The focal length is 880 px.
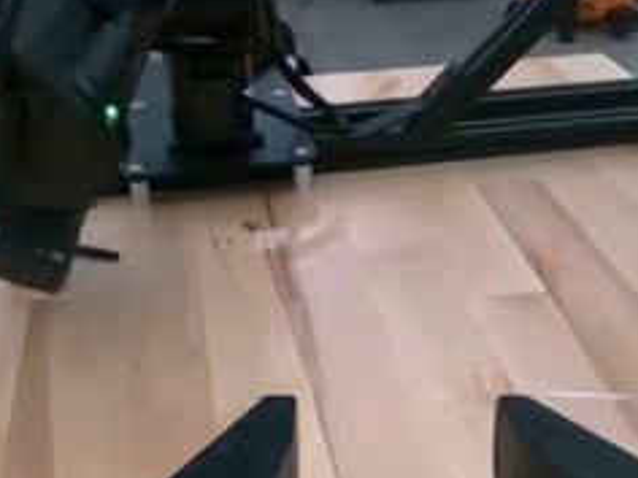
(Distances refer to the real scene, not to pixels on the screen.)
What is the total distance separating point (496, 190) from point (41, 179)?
32.7 cm

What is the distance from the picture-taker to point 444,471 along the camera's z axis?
365 mm

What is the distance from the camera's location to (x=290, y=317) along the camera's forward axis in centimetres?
46.3

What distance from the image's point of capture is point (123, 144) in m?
0.359

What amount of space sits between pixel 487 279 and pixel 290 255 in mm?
115

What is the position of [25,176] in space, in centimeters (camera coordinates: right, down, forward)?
(-11.6, -2.4, 34.8)

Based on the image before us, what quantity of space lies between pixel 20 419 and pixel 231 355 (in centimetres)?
10.4

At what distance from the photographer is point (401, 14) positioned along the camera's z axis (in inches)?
138.31

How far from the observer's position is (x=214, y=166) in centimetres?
57.6

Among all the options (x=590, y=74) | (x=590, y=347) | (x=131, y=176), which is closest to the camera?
(x=590, y=347)

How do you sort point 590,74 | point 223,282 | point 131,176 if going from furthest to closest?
point 590,74
point 131,176
point 223,282

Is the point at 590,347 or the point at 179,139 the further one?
the point at 179,139

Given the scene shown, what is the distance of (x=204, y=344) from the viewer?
17.52 inches

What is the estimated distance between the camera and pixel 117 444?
0.383 metres

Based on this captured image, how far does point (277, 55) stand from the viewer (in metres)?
0.584

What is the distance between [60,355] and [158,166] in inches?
6.80

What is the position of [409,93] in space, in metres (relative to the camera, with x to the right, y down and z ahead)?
(0.074, -0.118, 0.724)

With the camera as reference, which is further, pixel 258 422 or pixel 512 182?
pixel 512 182

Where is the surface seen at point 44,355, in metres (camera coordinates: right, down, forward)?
(-0.138, 0.059, 0.439)

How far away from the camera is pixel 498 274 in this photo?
1.626 feet

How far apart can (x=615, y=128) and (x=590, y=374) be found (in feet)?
0.901

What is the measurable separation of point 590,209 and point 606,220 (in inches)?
0.67

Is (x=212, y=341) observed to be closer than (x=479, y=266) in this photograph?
Yes
